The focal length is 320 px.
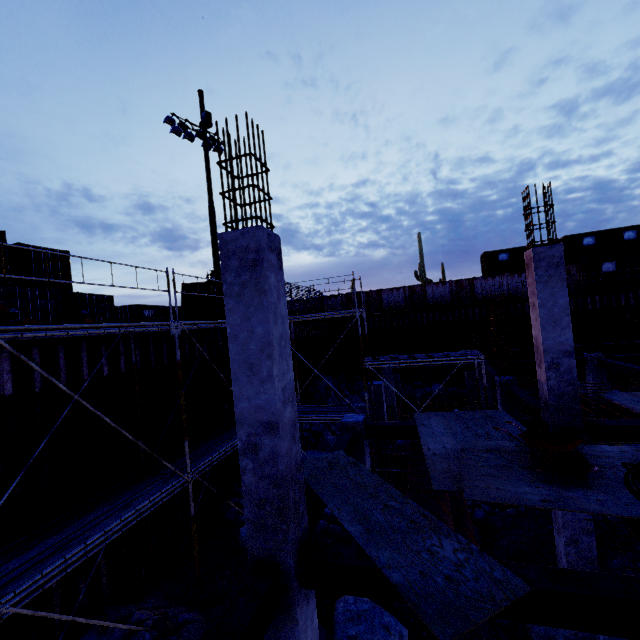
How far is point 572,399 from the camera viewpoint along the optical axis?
7.23m

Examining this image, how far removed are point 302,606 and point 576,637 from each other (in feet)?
23.7

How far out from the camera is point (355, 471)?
19.9 ft

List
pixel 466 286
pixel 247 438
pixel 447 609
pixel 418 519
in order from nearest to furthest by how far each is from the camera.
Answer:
pixel 447 609
pixel 247 438
pixel 418 519
pixel 466 286

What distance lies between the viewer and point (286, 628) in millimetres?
3906

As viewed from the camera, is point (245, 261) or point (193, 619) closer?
point (245, 261)

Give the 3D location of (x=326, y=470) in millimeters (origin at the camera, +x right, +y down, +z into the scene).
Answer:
(126, 2927, 6223)

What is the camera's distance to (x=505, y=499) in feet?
15.1

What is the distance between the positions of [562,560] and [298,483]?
7667 mm

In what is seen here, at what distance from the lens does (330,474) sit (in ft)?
19.8

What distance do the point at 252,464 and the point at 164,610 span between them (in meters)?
6.74

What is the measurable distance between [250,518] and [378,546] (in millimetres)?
1640

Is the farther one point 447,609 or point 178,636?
point 178,636

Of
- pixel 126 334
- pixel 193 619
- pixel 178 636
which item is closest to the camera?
pixel 178 636

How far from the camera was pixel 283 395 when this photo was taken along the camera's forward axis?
4.09m

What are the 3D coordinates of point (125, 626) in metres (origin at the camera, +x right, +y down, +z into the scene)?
(-3.75, 5.92, 6.18)

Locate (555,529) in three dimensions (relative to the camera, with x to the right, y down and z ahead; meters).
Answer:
(5.73, 5.10, 7.79)

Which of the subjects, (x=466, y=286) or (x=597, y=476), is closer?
(x=597, y=476)

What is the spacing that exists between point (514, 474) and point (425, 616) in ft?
10.4

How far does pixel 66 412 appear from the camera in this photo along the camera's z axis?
704 centimetres

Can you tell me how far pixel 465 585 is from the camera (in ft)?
10.9

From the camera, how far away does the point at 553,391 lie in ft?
24.1

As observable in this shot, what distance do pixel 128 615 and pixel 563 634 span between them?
9550 millimetres
